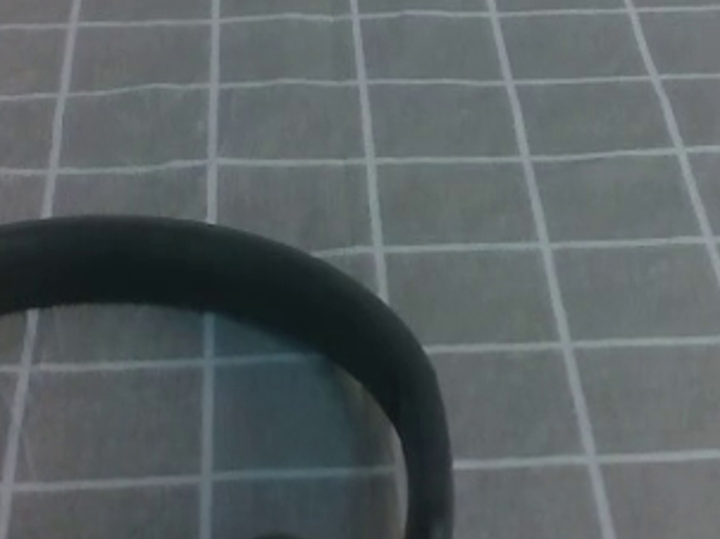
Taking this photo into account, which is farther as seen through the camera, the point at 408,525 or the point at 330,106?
the point at 330,106

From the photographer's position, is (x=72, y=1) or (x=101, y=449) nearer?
(x=101, y=449)

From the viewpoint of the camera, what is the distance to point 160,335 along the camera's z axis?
421mm

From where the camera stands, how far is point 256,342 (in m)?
0.42

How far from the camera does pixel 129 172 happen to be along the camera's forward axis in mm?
478

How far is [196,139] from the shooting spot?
49.2 cm

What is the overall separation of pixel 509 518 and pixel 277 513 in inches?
2.35

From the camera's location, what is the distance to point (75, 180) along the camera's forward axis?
1.558 feet

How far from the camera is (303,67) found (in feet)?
1.72

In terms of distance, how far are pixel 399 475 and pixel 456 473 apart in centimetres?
1.5

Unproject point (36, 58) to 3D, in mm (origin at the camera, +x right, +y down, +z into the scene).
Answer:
(-117, -77, 526)

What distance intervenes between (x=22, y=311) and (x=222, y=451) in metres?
0.08

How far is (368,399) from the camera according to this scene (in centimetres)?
40.3

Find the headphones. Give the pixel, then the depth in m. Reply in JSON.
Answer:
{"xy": [108, 270], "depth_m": 0.426}

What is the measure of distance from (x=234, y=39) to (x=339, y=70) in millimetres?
44

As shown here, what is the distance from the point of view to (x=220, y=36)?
0.54 metres

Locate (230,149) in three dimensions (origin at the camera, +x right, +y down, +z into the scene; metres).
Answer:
(-0.044, -0.041, 0.488)
